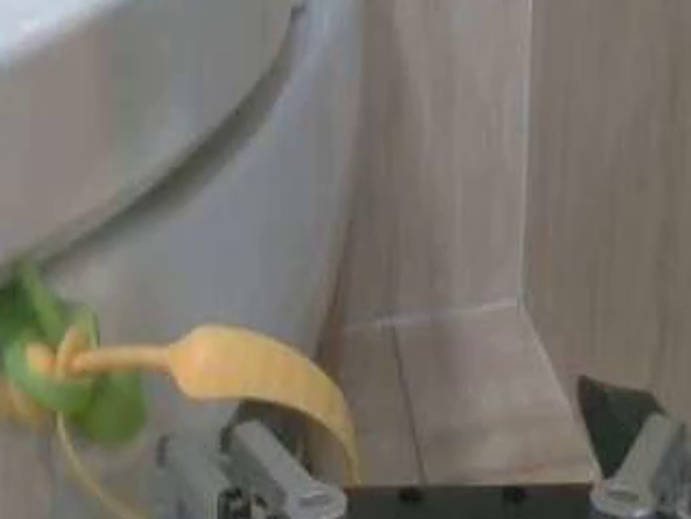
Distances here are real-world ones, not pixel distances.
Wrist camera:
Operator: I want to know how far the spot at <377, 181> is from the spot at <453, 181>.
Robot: 9.3 cm
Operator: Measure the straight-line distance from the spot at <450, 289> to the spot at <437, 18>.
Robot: 26.1 cm
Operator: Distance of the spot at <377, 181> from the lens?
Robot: 85.0 cm
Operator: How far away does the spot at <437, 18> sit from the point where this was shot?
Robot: 78.6 cm
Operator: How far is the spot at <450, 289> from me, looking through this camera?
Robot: 89.3 cm
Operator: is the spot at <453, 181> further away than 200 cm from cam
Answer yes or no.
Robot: no
